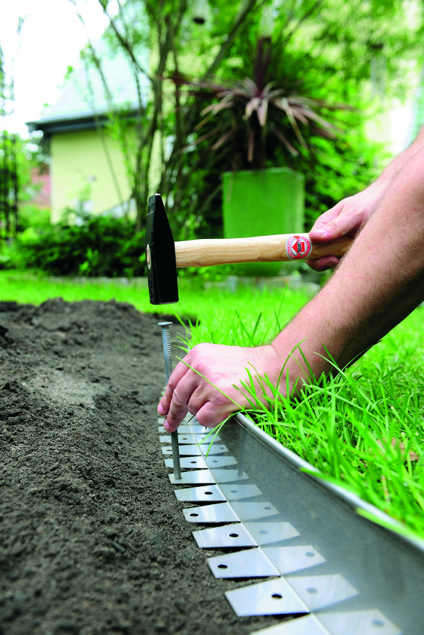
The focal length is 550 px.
How wide do my fingers need to spread to hold the wooden hammer handle seen at <256, 250> (cm)? Digits only.
=> 2.8
Length of the metal nail seen at <168, 373> (longest side) (cm)? Digits only.
=> 16.3
In three-dimensional space, how far apart are the hammer seen at <216, 252> and the wooden hammer handle seen at <256, 250> (cm)? Digits only.
=> 4.8
